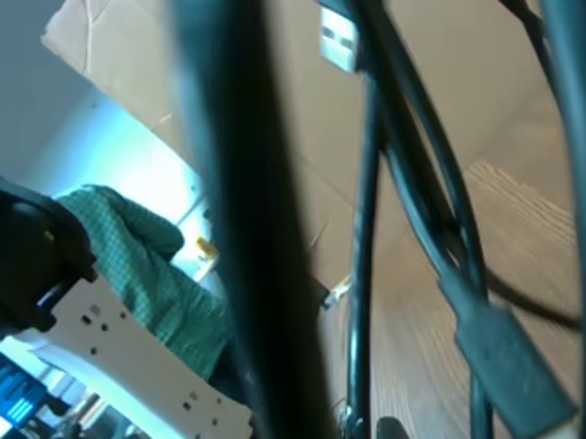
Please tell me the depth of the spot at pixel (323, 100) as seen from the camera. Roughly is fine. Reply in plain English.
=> From the lens, the spot at pixel (323, 100) is about 1.04 m away.
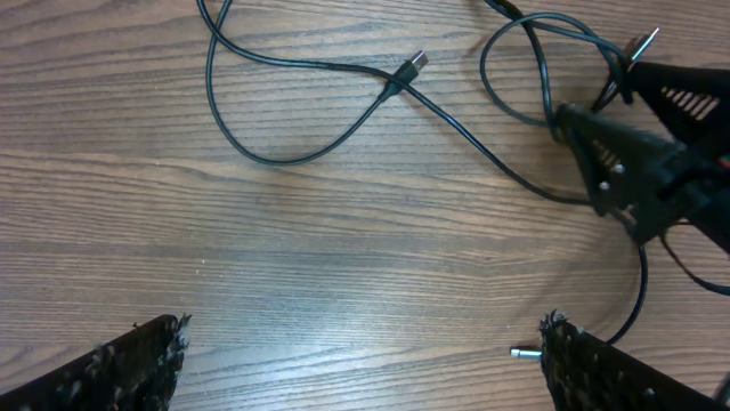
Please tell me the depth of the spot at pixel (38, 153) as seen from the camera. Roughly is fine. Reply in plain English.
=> From the lens, the spot at pixel (38, 153) is about 0.29 m away.
